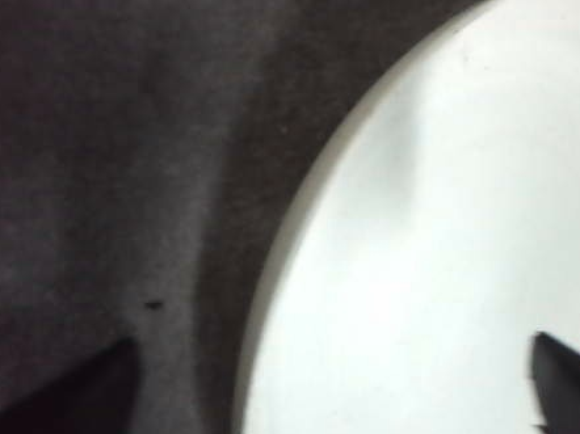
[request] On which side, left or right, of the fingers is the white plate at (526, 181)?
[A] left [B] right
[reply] [B]
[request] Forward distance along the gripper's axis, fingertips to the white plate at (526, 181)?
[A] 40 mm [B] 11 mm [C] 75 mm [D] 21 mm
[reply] [C]
